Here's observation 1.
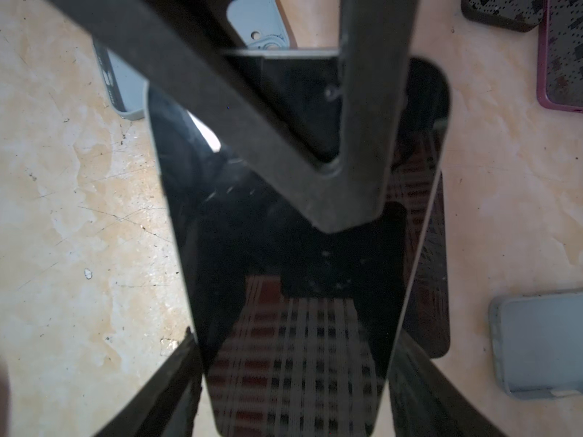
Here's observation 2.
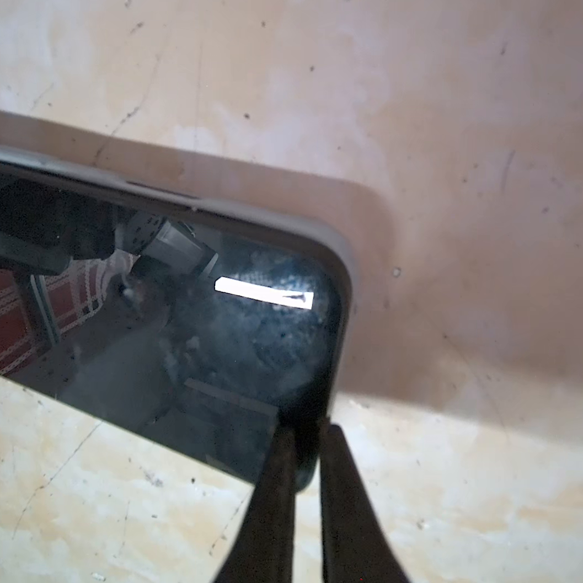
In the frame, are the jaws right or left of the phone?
right
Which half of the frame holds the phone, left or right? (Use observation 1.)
right
